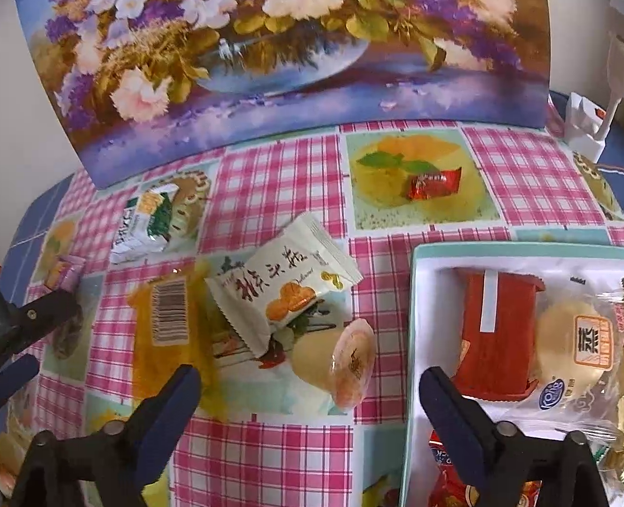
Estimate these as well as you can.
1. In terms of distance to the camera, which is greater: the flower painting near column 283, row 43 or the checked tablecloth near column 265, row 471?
the flower painting
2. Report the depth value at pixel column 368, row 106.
approx. 25.6 centimetres
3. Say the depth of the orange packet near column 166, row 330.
approx. 15.4 centimetres
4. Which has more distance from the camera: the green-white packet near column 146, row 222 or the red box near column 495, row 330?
the green-white packet
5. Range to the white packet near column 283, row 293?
approx. 17.4 centimetres
